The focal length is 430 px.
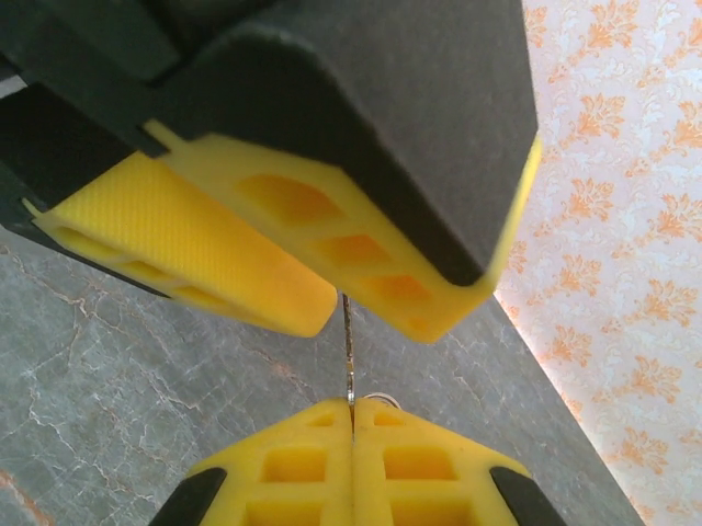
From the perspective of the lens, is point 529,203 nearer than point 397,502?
No

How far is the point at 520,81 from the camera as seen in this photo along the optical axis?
0.061m

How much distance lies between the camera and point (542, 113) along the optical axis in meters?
0.526

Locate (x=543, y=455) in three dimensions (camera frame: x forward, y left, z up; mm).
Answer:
(467, -206, -215)

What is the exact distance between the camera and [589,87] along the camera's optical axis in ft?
1.596

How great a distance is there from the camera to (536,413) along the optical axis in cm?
49.8

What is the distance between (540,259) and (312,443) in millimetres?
549

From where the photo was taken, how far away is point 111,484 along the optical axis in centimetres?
24.7

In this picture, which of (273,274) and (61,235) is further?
(273,274)

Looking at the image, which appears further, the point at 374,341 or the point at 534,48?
the point at 534,48

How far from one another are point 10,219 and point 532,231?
1.863ft

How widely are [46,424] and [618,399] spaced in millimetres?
580

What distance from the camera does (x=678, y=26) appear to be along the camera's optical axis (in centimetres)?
42.5

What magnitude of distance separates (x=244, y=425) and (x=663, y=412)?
1.578 feet

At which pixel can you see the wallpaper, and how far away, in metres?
[614,219], 0.493 metres

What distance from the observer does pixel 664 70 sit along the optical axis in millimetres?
438

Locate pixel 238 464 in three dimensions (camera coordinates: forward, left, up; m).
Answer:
(0.065, 0.018, -0.031)

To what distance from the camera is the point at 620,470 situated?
53.2 cm
